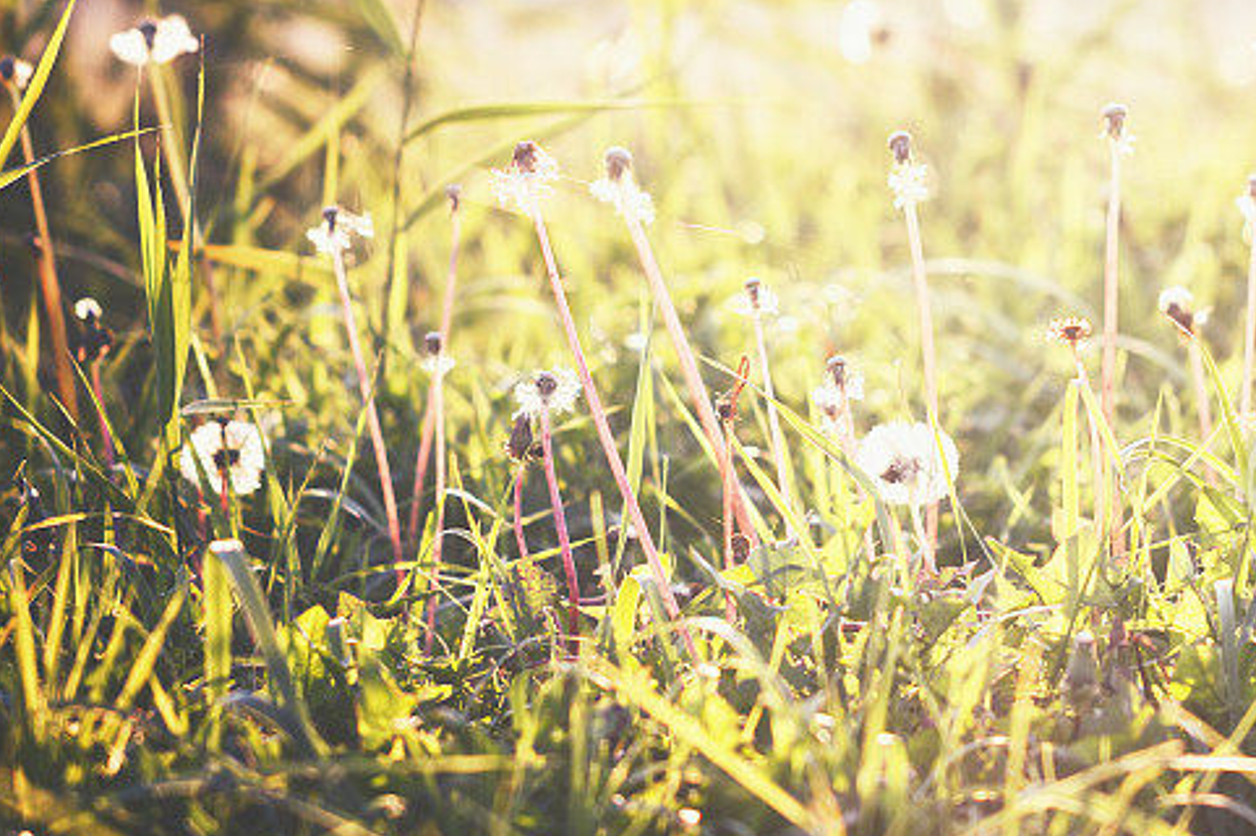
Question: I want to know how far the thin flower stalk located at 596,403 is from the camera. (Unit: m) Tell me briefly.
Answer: About 0.846 metres from the camera.

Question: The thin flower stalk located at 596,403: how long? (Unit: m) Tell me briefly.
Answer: Looks like 0.220 metres.

